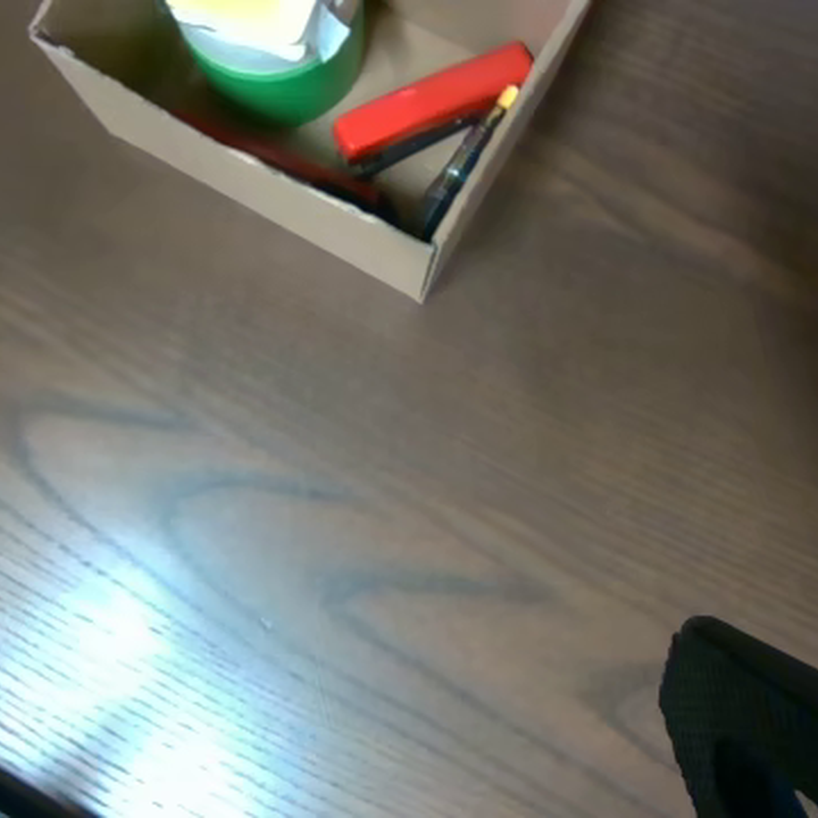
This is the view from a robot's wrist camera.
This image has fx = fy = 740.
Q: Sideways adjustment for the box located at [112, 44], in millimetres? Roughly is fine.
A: Around 95 mm left.
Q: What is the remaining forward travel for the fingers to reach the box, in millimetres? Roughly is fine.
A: Looks like 314 mm.
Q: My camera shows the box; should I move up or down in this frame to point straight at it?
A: Up, in its own frame.
